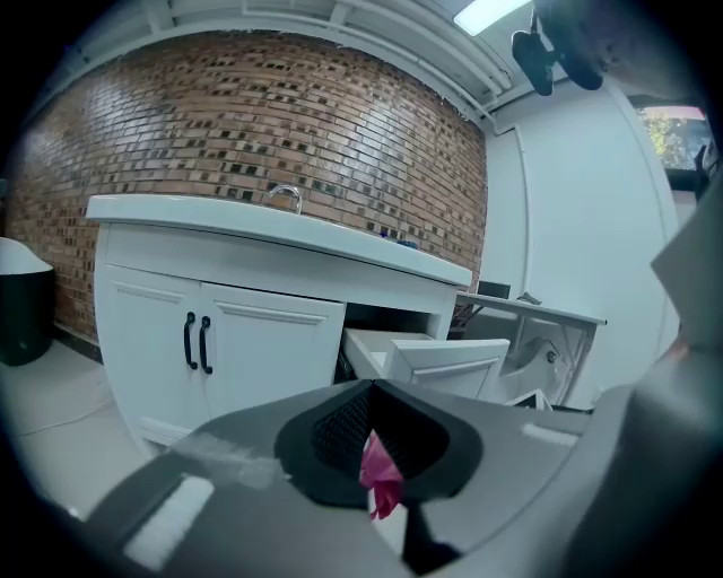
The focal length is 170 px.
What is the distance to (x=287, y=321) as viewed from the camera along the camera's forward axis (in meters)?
0.321

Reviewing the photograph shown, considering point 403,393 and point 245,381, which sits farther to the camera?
point 245,381

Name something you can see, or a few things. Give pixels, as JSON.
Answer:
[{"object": "small pink scrap", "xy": [379, 475]}]

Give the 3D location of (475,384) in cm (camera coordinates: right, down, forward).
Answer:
(20.4, 17.3, 26.1)

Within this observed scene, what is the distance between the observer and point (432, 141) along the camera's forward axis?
0.916 meters

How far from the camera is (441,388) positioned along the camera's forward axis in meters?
0.220

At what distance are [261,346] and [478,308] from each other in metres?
1.212

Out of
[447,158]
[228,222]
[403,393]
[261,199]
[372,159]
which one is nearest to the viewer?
[403,393]

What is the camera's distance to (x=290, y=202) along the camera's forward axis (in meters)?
0.691

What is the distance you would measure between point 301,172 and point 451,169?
1.034 metres

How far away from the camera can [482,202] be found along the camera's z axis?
1163 mm

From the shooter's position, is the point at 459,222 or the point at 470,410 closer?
the point at 470,410

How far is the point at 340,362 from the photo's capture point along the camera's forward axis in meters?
0.375

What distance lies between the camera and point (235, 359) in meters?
0.288

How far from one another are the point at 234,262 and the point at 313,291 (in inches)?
6.42

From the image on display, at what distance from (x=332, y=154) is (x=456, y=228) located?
0.925 metres

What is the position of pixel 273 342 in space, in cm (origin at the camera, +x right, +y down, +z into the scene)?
(-18.5, 10.4, 31.6)

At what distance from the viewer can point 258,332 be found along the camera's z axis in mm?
302
